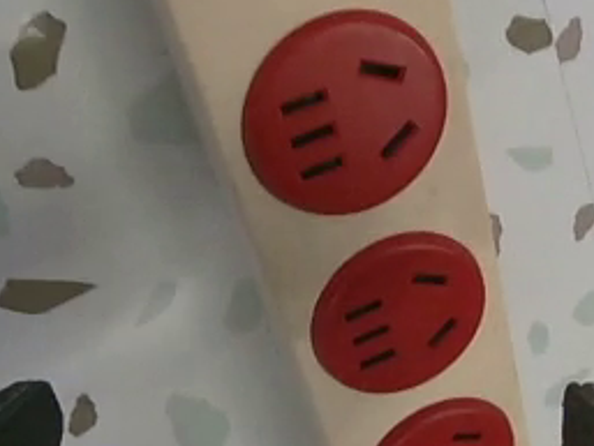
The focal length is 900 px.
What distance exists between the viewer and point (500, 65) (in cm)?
20.5

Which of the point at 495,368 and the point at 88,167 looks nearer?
the point at 88,167

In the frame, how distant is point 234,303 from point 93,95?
5.7 centimetres

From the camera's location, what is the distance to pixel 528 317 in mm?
243

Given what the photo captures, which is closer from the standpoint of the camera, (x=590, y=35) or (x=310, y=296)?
(x=310, y=296)

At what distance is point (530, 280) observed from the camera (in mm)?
238

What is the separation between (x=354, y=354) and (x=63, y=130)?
0.228ft

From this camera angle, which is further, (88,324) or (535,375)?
(535,375)

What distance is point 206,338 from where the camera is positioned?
19.9 cm

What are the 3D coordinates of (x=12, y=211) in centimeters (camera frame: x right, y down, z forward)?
(-5.2, -0.2, 17.0)

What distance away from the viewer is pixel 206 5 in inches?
5.42

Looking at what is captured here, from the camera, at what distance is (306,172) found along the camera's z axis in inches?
6.10

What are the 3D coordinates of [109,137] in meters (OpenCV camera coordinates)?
(-0.035, -0.016, 0.172)

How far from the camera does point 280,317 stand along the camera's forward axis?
171mm

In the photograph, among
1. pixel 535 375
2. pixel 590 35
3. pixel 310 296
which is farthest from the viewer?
pixel 535 375

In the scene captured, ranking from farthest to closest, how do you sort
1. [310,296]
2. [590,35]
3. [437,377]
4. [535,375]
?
[535,375] → [590,35] → [437,377] → [310,296]

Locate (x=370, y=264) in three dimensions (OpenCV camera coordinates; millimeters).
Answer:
(14, 8, 169)

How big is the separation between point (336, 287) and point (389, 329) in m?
0.016

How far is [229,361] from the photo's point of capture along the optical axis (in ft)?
0.671

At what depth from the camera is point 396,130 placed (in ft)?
0.512

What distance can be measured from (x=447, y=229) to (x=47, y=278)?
78 mm
